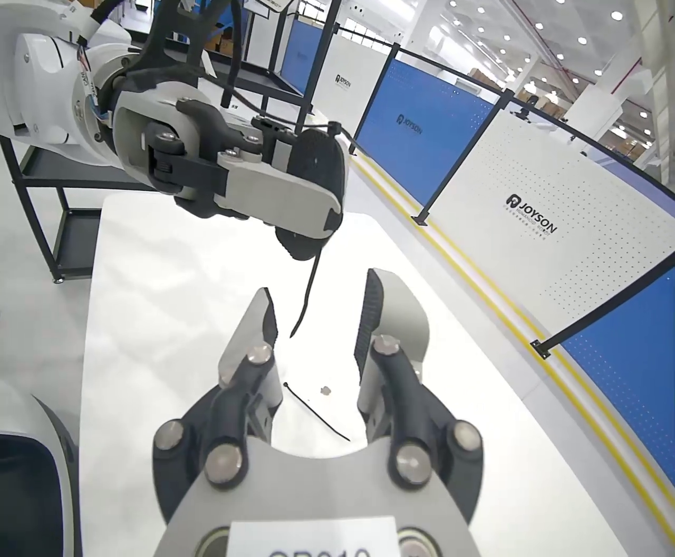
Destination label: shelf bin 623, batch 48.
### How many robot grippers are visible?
Two grippers are visible.

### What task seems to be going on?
A robot seems to be handling thin black cable-like pieces over a white surface.

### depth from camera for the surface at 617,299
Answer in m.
about 0.880 m

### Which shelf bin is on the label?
The label says shelf bin 623.

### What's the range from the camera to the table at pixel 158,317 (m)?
about 0.290 m

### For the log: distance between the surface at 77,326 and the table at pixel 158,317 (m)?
about 0.742 m

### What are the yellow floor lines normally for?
Marking walkways or safety boundaries.

